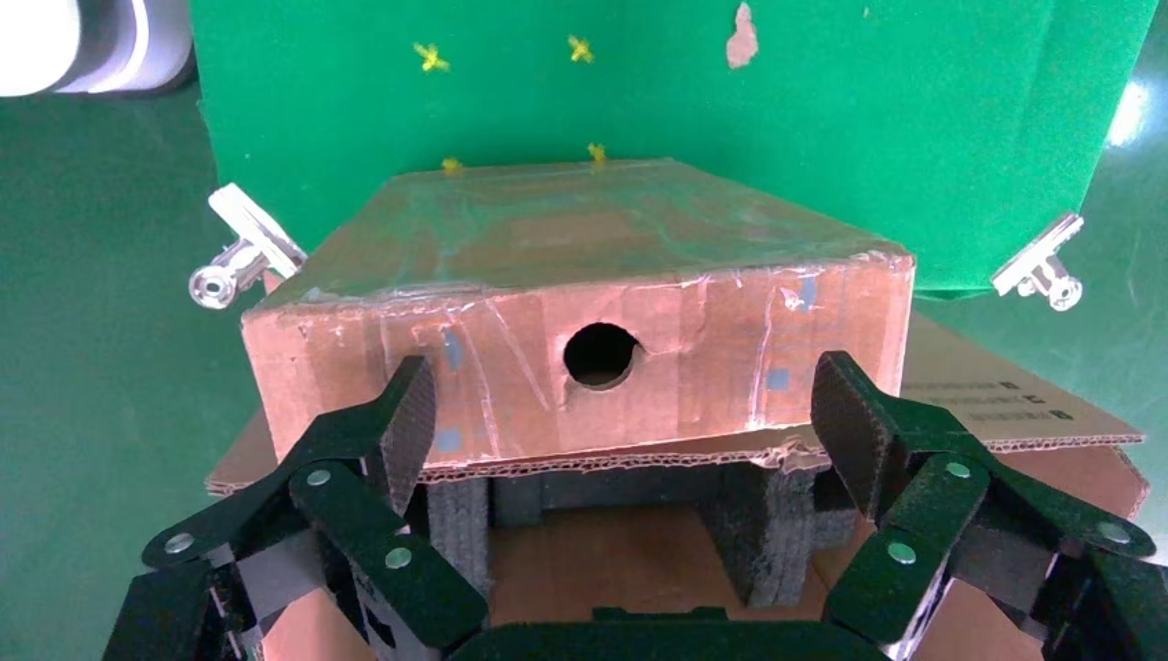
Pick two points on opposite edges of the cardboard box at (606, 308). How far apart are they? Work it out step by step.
True size: about 16.7 cm
Edges: (244, 338), (910, 283)
Size in the image = sqrt((910 - 244)^2 + (338 - 283)^2) = 668 px
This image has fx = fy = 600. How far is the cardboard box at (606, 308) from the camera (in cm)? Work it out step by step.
Distance from the camera = focal length * true size / size in the image = 600 * 16.7 / 668 = 15.0 cm
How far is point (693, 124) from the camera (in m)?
0.354
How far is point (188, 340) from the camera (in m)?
0.394
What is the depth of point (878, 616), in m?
0.072
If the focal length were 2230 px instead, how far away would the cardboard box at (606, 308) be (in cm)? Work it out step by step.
Distance from the camera = focal length * true size / size in the image = 2230 * 16.7 / 668 = 55.8 cm
